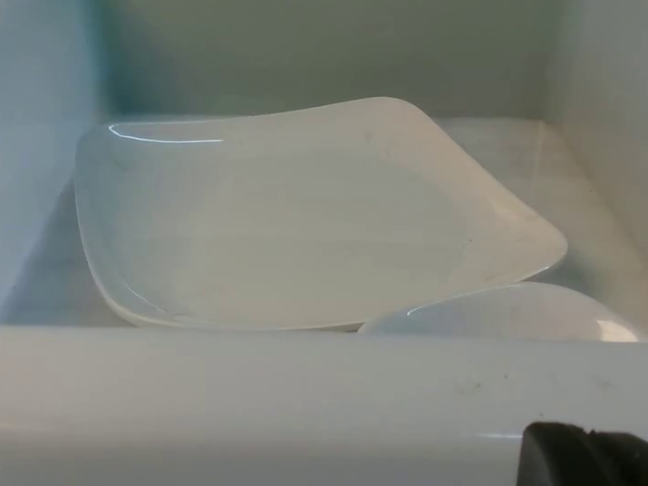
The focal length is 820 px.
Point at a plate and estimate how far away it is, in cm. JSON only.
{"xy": [300, 219], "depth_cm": 46.1}
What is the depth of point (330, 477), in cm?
14.0
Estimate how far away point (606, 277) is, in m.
0.428
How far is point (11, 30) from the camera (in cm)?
39.6
